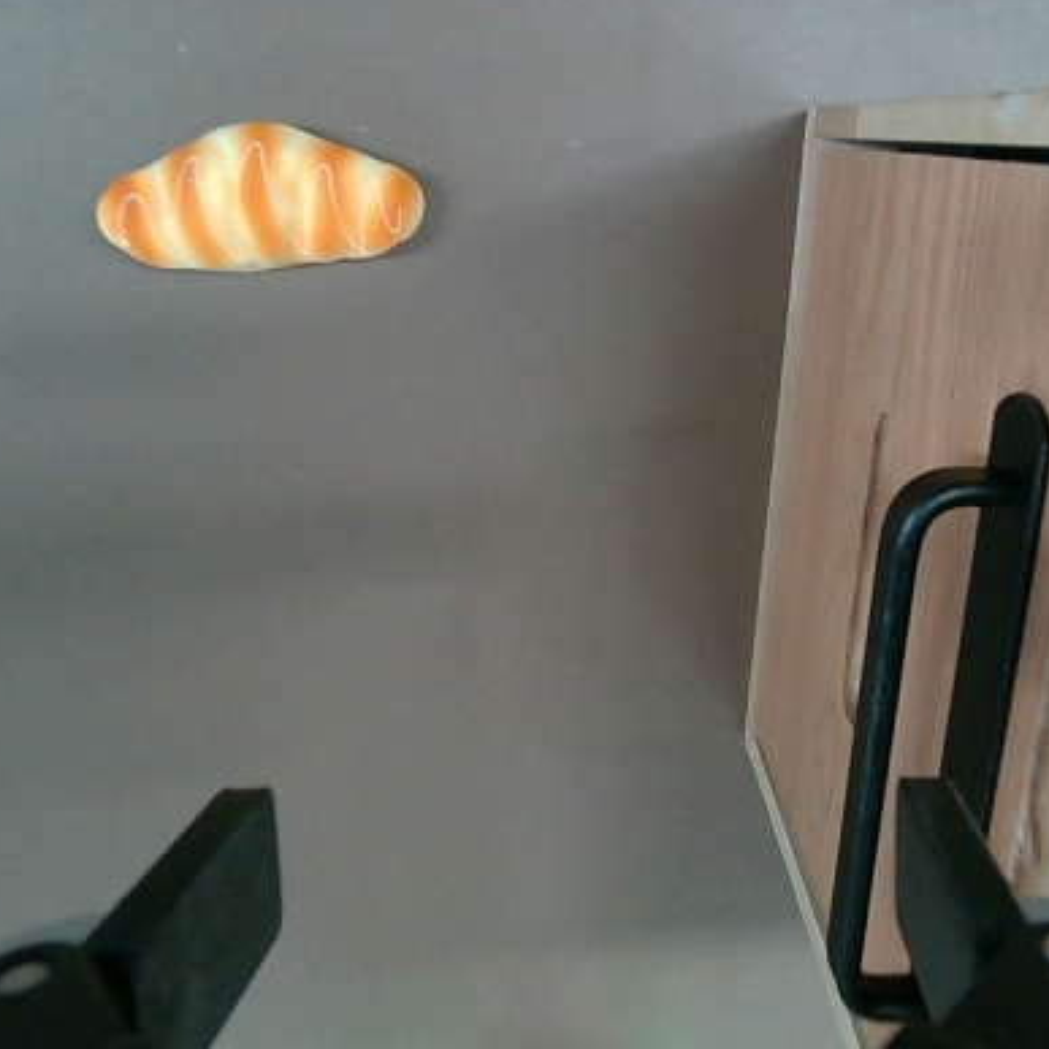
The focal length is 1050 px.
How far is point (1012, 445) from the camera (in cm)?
27.0
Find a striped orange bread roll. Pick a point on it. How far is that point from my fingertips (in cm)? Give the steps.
Where the fingertips would meet: pixel (580, 751), depth ≈ 16.3 cm
Striped orange bread roll: pixel (256, 196), depth ≈ 44.3 cm
Ahead = object depth − fingertip depth = 44.3 − 16.3 = 28.0 cm
Right of the fingertips ≈ -15.8 cm
Down from the fingertips ≈ -14.4 cm
Total distance = √(ahead² + right² + down²) = √(28.0² + (-15.8)² + (-14.4)²) = 35.2 cm
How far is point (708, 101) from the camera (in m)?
0.49
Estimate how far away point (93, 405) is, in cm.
49.4
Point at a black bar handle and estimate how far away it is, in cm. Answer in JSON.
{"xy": [1009, 491], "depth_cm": 26.5}
